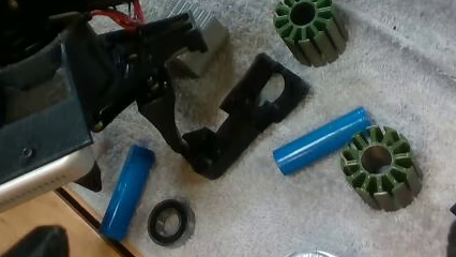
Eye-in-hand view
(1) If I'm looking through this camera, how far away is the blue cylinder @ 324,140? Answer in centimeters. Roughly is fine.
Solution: 40
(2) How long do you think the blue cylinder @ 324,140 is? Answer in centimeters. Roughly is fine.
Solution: 6
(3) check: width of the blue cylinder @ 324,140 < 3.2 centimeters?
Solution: Yes
